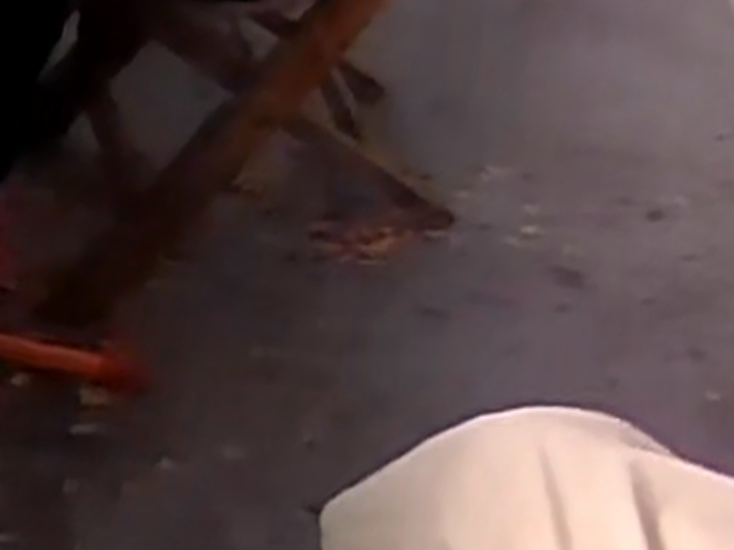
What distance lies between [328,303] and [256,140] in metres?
0.169

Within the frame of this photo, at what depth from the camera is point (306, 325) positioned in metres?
1.285

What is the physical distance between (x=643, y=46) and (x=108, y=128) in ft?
2.059

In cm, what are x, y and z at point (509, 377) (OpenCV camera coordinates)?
(13.3, 9.6, 128.0)

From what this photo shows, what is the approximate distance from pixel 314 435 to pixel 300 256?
0.208 m

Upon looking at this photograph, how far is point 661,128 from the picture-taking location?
5.068 ft

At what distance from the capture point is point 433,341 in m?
1.293

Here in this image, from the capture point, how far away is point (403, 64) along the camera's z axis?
1527 millimetres

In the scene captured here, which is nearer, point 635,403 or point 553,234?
point 635,403

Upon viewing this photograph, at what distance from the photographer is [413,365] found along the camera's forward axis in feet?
4.174

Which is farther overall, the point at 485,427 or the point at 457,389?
the point at 457,389

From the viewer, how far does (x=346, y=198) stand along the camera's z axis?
1358mm

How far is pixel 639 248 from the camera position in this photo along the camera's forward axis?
1.401m

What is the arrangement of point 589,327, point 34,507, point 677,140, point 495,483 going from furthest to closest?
point 677,140 > point 589,327 > point 34,507 > point 495,483

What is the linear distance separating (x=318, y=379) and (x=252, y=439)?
0.080 meters

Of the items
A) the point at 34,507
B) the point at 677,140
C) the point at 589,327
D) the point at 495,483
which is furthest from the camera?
the point at 677,140

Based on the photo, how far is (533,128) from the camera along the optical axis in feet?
4.946

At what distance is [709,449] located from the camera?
1.211 meters

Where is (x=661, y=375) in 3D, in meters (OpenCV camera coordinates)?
(0.274, 0.094, 1.273)

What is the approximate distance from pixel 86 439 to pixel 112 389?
0.178ft

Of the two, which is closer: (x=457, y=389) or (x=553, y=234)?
(x=457, y=389)

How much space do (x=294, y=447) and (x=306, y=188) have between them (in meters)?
0.262

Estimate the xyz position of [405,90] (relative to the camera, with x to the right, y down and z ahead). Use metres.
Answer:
(0.043, -0.204, 1.523)
